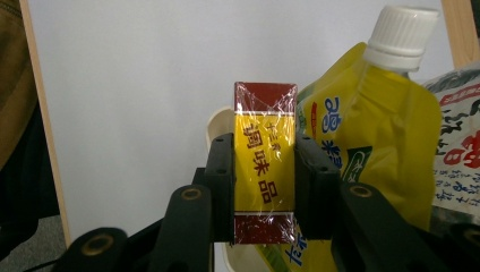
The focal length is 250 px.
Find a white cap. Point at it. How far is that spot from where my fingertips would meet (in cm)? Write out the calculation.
Where the fingertips would meet: pixel (258, 150), depth: about 11.2 cm
White cap: pixel (405, 23), depth: about 8.7 cm
Ahead = object depth - fingertip depth = 8.7 - 11.2 = -2.5 cm
Right of the fingertips: about 5.1 cm
Down from the fingertips: about -4.7 cm
Distance = sqrt(ahead^2 + right^2 + down^2) = sqrt((-2.5)^2 + 5.1^2 + (-4.7)^2) = 7.4 cm
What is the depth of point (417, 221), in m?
0.066
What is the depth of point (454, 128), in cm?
15.9
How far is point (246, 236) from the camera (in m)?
0.094
